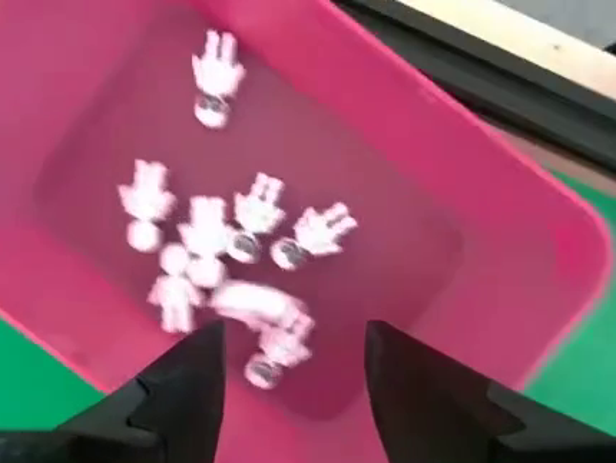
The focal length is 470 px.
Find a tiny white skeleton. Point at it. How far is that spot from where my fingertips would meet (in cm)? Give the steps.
Where the fingertips would meet: at (296, 339), depth ≈ 10.9 cm
Tiny white skeleton: at (218, 72), depth ≈ 17.7 cm
Ahead = object depth − fingertip depth = 17.7 − 10.9 = 6.8 cm
Right of the fingertips ≈ -2.3 cm
Down from the fingertips ≈ -9.0 cm
Distance = √(ahead² + right² + down²) = √(6.8² + (-2.3)² + (-9.0)²) = 11.5 cm
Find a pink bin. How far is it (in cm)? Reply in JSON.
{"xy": [473, 263], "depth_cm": 18.3}
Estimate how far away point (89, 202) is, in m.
0.192
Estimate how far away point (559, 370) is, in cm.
19.8
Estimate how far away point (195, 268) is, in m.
0.188
